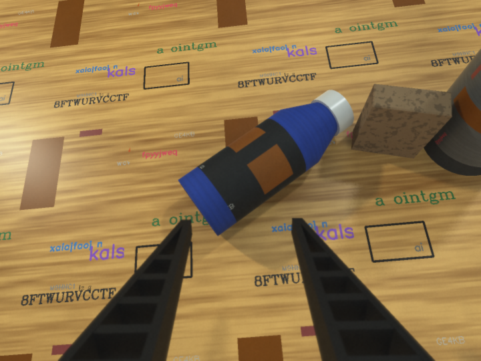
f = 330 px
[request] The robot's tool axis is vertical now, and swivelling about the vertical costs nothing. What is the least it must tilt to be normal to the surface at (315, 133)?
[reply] 39 deg
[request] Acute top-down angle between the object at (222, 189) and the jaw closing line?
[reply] 35 deg
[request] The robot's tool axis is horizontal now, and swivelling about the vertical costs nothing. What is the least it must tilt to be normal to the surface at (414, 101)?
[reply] 90 deg
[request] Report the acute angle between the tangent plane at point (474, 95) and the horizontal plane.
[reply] 90 deg
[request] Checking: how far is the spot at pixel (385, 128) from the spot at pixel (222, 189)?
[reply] 4.4 in
